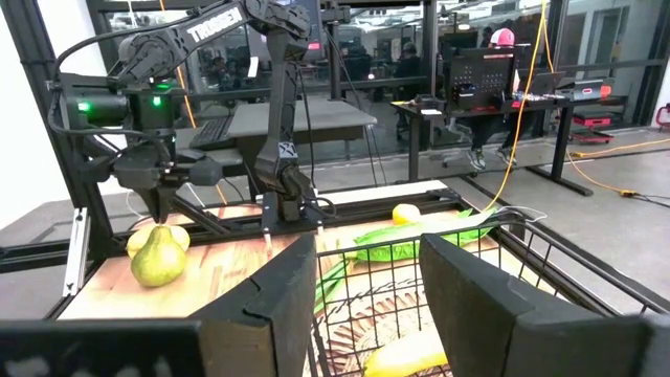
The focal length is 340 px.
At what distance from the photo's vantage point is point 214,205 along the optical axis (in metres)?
0.819

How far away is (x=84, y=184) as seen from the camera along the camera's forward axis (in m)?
0.573

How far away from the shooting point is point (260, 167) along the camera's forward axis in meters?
0.658

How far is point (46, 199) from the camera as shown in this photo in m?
2.725

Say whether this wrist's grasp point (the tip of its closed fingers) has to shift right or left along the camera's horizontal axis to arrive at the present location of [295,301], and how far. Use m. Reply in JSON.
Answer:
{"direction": "left", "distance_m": 0.020}

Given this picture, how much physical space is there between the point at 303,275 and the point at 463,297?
0.037 meters

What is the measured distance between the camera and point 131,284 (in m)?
0.548

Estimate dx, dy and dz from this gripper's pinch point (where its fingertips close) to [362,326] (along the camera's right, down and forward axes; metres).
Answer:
(0.017, 0.159, 0.326)

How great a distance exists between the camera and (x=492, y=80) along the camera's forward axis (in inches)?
86.14

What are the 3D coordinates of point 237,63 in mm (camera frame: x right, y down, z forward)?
(-1007, -1197, 3259)

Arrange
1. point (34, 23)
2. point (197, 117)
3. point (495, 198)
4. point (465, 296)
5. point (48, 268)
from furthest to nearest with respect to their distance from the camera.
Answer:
point (197, 117)
point (495, 198)
point (48, 268)
point (34, 23)
point (465, 296)

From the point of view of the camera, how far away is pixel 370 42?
342.1 centimetres

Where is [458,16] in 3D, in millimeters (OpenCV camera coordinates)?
(1177, -1734, 3414)

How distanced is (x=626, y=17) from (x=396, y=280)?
473.3 cm

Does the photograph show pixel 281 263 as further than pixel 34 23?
No

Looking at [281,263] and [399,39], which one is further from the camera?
[399,39]

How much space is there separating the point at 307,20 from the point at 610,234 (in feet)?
7.799

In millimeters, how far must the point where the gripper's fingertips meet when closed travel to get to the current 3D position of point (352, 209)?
624

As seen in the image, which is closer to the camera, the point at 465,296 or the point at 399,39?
the point at 465,296

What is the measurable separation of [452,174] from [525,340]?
3164 millimetres

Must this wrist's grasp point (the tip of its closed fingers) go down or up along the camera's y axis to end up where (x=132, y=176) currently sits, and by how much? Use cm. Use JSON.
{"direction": "up", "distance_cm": 3.4}

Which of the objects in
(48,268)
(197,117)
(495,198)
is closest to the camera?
(48,268)

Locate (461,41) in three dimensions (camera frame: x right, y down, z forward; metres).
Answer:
(1.234, -1.510, 3.489)

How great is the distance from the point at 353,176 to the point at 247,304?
3208mm

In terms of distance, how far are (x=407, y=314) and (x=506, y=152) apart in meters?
3.155

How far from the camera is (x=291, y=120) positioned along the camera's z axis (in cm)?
65.4

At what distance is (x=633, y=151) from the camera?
11.485 feet
